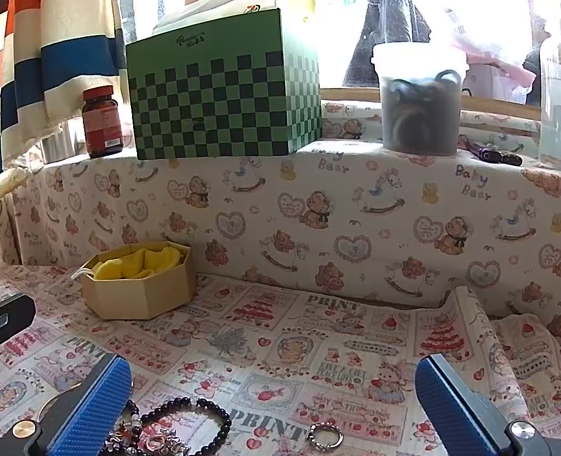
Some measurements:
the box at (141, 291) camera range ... 28.9 centimetres
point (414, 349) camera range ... 25.3 centimetres
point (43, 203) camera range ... 48.3 centimetres
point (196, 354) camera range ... 25.6 centimetres
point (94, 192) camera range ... 42.7 centimetres
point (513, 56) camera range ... 36.2 centimetres
